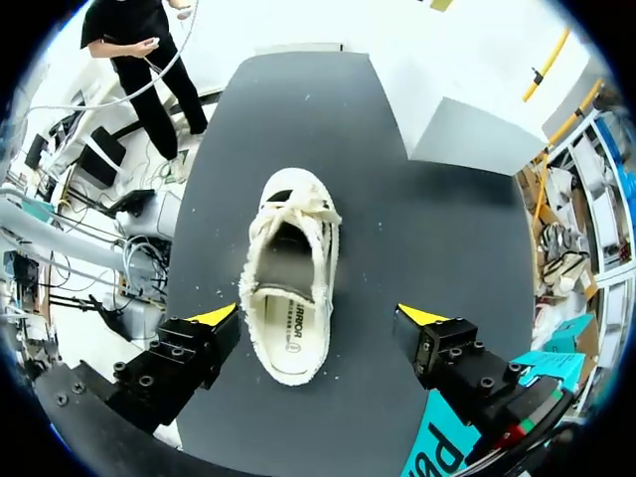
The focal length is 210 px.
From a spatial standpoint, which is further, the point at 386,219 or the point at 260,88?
the point at 260,88

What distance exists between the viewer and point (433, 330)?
0.07 meters

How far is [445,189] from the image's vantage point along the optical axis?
297 mm

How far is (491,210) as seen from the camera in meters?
0.29

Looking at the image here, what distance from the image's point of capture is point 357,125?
331 mm

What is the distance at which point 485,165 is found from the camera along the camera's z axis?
0.29 m

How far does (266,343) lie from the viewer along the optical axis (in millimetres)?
208

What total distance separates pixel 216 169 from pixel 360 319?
322 mm

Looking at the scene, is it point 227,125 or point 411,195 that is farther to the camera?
point 227,125

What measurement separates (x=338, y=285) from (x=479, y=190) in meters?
0.31

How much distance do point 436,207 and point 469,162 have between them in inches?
5.16

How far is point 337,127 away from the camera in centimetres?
33.0

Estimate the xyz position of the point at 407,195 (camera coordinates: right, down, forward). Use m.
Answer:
(0.137, -0.061, 0.294)

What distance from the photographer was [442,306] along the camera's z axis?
0.817 ft

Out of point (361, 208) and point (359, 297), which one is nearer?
point (359, 297)

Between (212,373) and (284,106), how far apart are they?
41.8cm

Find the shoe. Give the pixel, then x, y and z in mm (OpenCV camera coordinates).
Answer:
(290, 288), at (-25, 48, 186)

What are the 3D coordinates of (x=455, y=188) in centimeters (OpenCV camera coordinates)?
(23.6, -8.1, 29.7)
